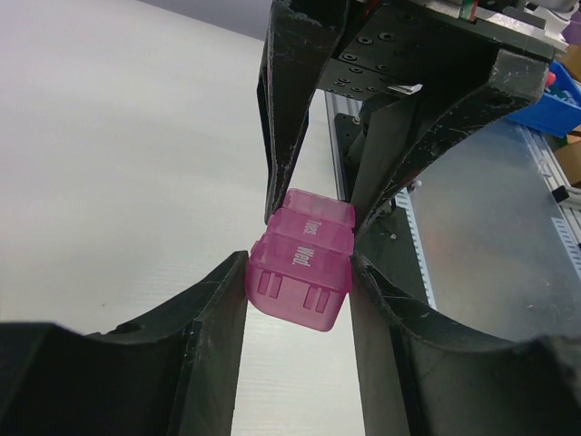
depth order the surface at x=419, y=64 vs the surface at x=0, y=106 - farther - the surface at x=0, y=106
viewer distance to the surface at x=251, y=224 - 439 mm
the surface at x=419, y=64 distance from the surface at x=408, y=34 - 21 mm
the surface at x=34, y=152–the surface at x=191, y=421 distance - 424 mm
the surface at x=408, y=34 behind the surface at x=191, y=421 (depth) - 39 mm
